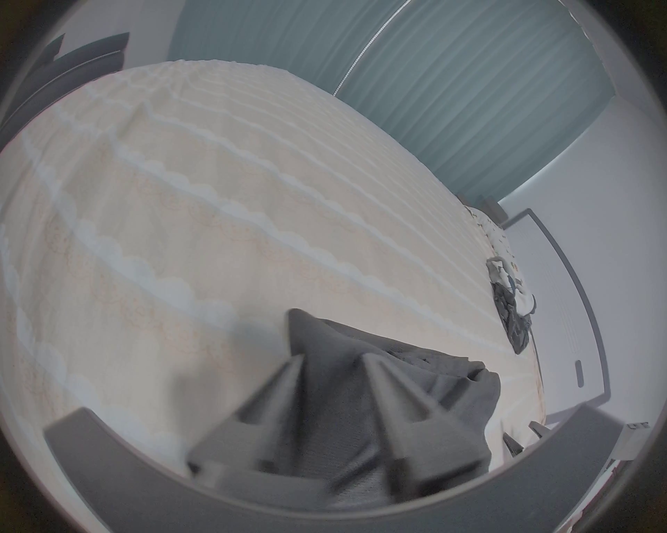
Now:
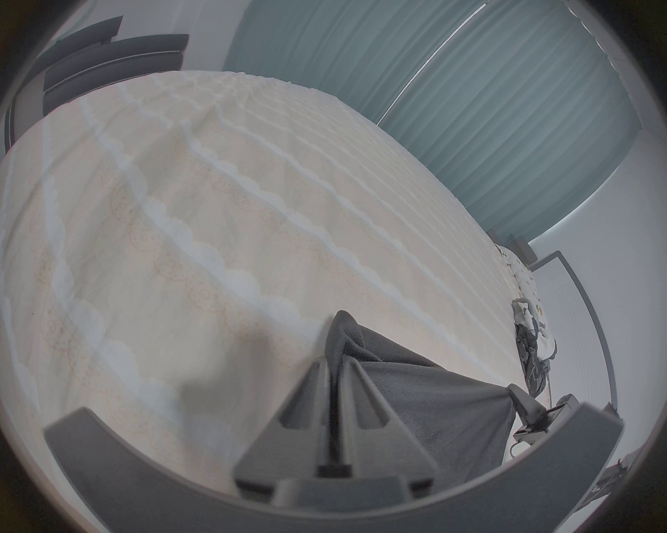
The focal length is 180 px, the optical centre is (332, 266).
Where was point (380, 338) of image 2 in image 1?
[336, 324]
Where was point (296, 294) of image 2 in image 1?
[234, 293]
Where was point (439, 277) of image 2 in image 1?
[404, 246]
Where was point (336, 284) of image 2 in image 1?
[281, 273]
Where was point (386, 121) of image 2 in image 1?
[343, 90]
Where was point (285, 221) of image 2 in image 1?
[218, 213]
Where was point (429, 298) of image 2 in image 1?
[394, 270]
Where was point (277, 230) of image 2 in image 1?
[209, 225]
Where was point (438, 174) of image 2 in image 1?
[402, 140]
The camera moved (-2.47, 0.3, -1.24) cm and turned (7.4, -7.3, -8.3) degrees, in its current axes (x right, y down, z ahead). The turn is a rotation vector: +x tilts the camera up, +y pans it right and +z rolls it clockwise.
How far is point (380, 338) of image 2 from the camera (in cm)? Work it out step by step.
Same point in image 1: (336, 324)
Lens distortion: small
Without the rotation = (336, 324) rotated by (-7.4, 7.3, 8.3) degrees = (349, 353)
Shift in x = 349 - 380 = -31 px
Pixels from centre = 349 - 332 = 17 px
Depth = (focal length * move right - pixels from centre * move ahead) / shift = (180 * (-2.47) - 17 * (-1.24)) / (-31) = (-444.6 - (-21.08)) / (-31) = -423.52 / (-31) = 13.7 cm
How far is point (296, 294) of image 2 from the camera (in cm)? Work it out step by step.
Same point in image 1: (234, 293)
Lens distortion: too large to triangulate
Depth ≈ 11.7 cm
